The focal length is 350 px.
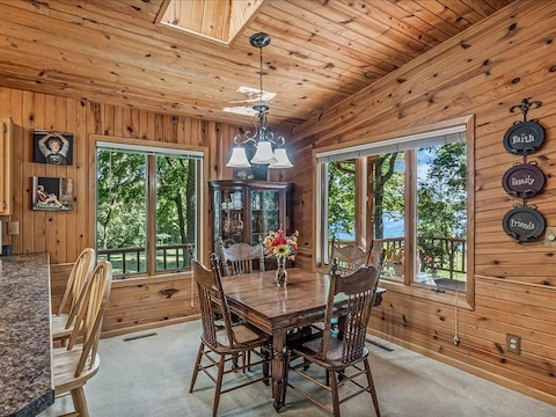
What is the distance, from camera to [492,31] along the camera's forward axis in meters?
2.88

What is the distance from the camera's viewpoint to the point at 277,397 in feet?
7.74

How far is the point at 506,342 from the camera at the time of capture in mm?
2814

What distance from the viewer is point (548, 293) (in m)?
2.62

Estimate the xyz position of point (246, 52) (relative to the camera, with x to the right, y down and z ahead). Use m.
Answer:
(-0.28, -1.37, 3.05)

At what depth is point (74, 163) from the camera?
3.57 m

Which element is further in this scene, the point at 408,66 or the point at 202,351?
the point at 408,66

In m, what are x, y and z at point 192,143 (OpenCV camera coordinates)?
(-1.07, -0.82, 4.30)

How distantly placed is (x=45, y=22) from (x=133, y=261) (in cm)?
252

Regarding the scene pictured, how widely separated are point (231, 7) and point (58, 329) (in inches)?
109

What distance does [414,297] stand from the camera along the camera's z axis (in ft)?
11.4

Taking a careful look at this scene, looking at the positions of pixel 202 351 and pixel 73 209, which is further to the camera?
pixel 73 209

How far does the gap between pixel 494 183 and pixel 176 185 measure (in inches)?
132

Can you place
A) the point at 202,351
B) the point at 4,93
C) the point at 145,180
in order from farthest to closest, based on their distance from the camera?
the point at 145,180, the point at 4,93, the point at 202,351

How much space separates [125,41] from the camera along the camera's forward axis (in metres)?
2.74

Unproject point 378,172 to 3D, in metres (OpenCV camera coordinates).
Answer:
(1.14, -0.42, 4.01)

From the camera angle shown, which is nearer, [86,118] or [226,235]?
[86,118]

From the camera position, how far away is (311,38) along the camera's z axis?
2963mm

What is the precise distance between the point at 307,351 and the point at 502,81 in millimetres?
2583

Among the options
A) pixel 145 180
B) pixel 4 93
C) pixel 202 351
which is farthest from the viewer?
pixel 145 180

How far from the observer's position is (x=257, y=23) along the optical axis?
2.70m

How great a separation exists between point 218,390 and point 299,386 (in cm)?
72

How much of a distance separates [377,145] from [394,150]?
21cm
